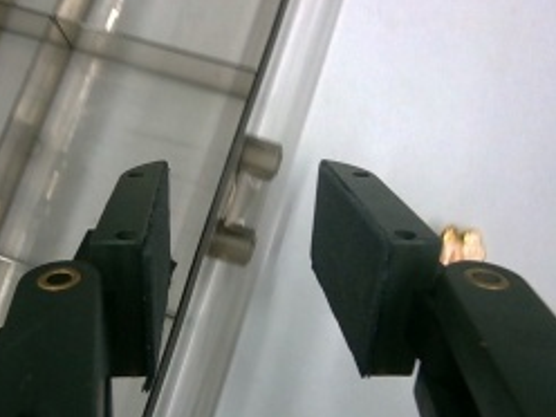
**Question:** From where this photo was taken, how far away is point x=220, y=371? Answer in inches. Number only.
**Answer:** 5.4

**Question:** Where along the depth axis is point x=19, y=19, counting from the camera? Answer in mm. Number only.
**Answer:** 161

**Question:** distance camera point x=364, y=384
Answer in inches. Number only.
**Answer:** 5.5

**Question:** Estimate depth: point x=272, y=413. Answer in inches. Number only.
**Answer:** 5.3

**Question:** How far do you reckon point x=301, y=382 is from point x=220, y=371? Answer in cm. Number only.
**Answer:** 2.3

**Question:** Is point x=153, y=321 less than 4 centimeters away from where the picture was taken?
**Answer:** No

